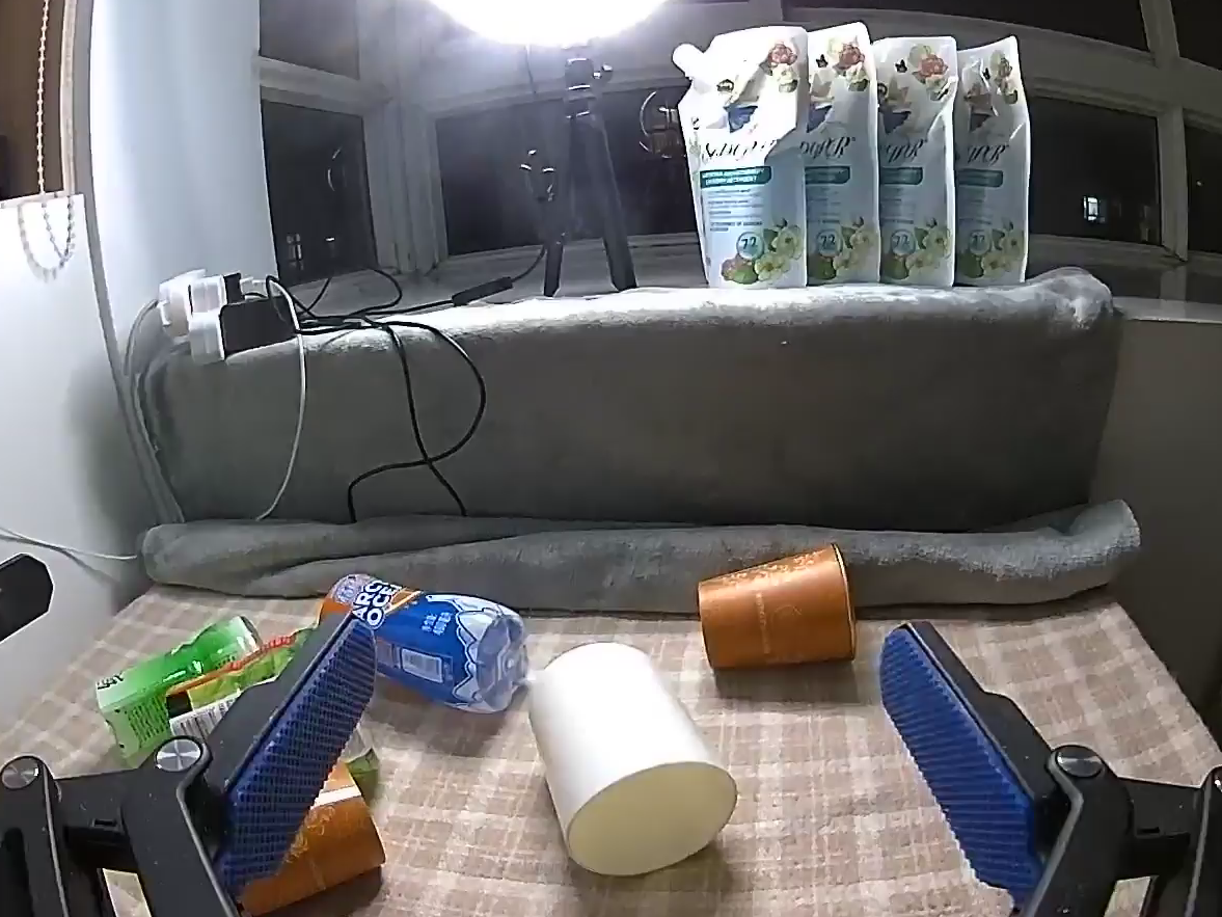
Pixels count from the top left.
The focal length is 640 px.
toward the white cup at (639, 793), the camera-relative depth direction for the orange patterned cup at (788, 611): closer
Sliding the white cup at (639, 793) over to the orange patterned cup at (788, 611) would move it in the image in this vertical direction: up.
